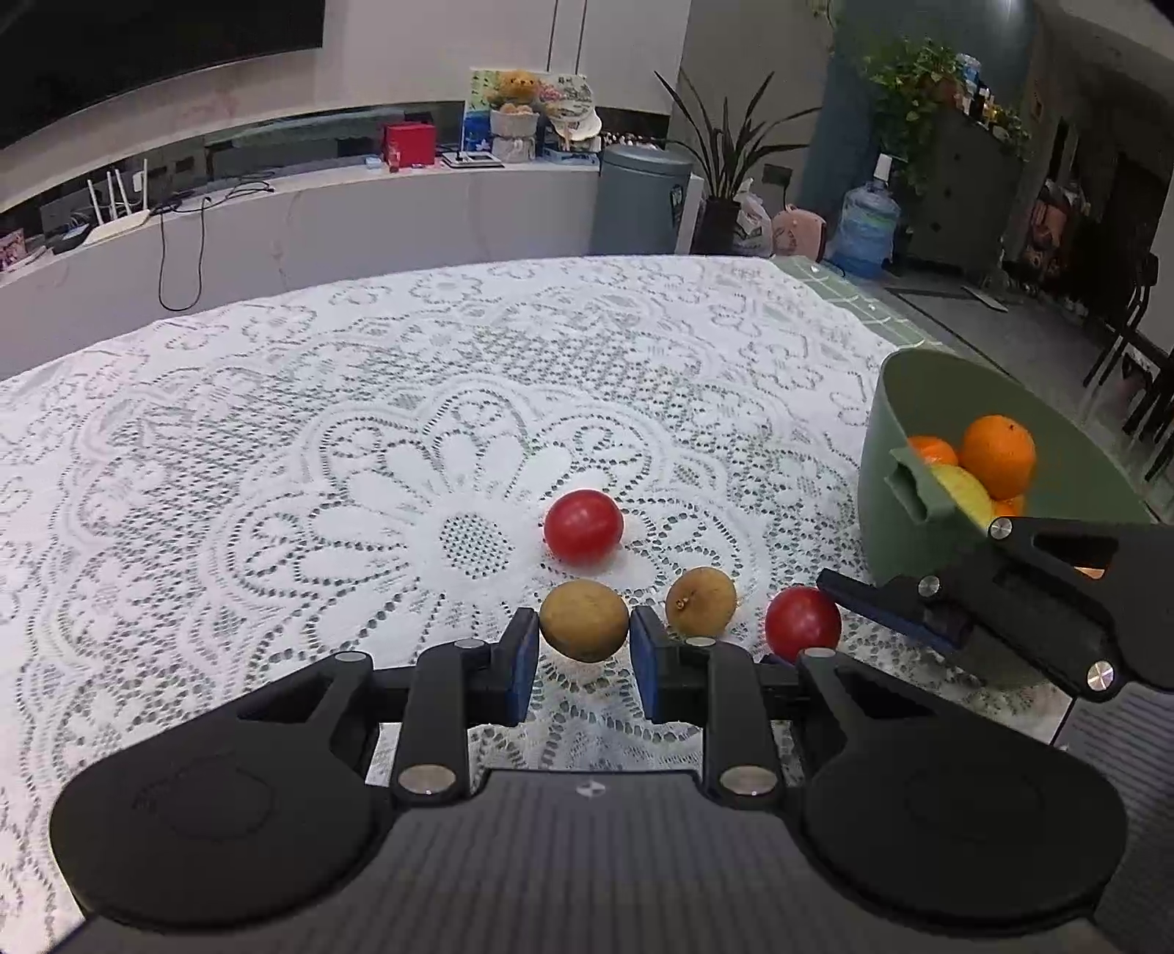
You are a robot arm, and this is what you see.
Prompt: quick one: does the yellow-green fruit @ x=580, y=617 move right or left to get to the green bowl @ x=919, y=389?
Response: right

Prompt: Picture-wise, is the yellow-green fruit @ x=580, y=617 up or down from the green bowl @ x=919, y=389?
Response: down

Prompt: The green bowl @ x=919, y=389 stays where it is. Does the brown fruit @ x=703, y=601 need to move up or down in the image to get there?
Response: up

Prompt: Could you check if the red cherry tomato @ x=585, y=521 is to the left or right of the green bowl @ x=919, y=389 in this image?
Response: left

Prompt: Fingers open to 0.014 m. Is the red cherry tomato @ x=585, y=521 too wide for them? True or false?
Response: true

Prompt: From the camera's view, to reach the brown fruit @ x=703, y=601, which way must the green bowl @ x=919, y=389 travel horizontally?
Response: left

